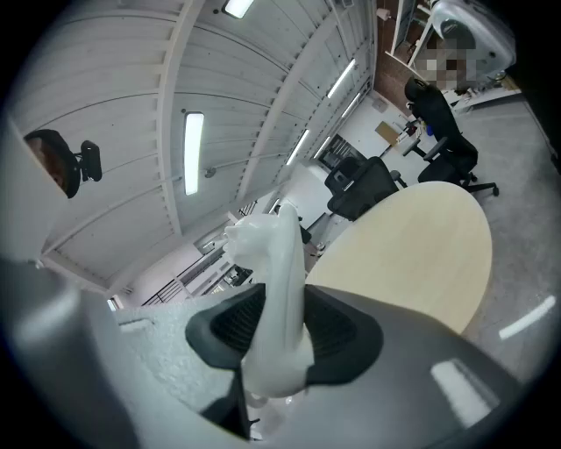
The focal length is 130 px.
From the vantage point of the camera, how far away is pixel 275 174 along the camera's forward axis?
186.34 inches

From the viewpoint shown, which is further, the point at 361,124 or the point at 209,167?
the point at 361,124

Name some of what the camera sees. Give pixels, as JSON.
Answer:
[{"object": "dish", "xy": [273, 281]}]

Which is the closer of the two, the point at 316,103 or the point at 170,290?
the point at 316,103

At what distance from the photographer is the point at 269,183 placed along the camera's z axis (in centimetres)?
486.0

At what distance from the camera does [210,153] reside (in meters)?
1.857

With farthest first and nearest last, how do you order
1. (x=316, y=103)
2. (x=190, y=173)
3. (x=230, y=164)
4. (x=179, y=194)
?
1. (x=316, y=103)
2. (x=230, y=164)
3. (x=179, y=194)
4. (x=190, y=173)

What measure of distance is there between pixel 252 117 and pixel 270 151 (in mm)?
1335

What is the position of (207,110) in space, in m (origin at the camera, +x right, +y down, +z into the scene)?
(-0.992, -1.388, 1.252)

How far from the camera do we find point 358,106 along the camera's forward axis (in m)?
4.310

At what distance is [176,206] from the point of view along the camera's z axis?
1.990 m

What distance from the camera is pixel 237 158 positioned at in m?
2.481

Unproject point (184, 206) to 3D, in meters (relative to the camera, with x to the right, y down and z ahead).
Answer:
(-1.921, -0.273, 2.166)

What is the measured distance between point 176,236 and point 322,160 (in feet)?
20.187

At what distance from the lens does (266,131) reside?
2308 millimetres

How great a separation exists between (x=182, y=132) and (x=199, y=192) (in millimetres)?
1241

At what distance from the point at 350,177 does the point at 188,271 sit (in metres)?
2.507

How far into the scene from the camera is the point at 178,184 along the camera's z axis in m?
1.734
